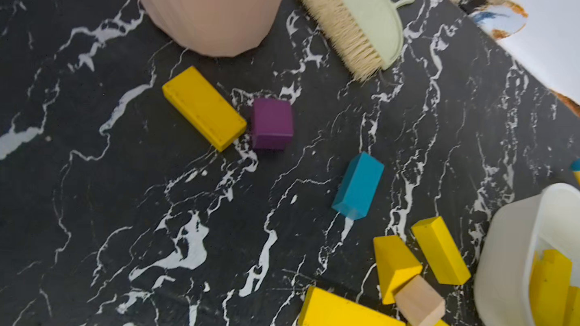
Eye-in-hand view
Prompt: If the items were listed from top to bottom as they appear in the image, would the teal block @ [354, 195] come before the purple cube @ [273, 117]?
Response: No.

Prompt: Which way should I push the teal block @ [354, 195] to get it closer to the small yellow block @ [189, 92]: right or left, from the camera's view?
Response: Left.

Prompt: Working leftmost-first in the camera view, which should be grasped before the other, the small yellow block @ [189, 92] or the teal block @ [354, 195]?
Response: The small yellow block.

